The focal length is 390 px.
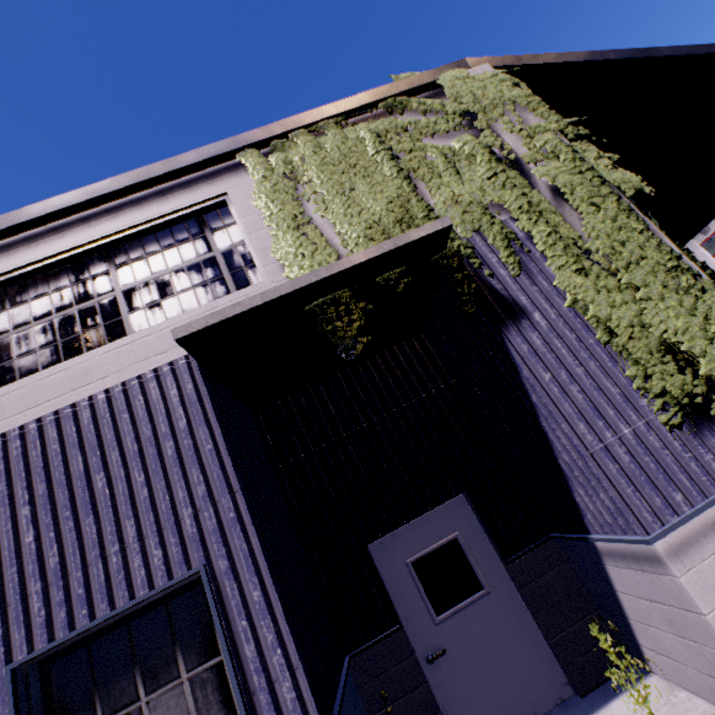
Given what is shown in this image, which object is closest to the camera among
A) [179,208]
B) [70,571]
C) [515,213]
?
[70,571]

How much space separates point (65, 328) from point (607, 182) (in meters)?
6.47

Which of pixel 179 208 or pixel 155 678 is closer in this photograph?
pixel 155 678

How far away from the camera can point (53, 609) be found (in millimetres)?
3300

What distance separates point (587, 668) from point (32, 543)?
19.6ft

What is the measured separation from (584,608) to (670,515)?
224cm

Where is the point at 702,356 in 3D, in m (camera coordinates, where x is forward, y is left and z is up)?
(3.55, -3.19, 0.01)

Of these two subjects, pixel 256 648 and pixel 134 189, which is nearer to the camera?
pixel 256 648

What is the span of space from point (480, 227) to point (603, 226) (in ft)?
4.25

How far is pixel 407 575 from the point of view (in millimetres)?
5176

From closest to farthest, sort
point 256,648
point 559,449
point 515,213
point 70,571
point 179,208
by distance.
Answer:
point 256,648 < point 70,571 < point 559,449 < point 515,213 < point 179,208

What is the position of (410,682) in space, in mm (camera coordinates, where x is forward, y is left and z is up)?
(4601, -628, -3774)

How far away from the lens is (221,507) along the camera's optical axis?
3.55m

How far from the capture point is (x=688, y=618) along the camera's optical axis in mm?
3274

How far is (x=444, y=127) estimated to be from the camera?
5308mm

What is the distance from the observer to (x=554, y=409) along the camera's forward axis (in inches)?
150

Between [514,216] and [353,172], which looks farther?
[353,172]

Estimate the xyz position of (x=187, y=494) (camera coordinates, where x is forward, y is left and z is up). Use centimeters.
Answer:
(361, 153, -123)

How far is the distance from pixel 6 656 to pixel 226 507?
1.92 meters

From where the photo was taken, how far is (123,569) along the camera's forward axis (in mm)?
3393

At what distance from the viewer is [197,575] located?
3399 mm

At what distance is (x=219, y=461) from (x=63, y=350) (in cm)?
232

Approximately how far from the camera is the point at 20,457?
12.5 feet
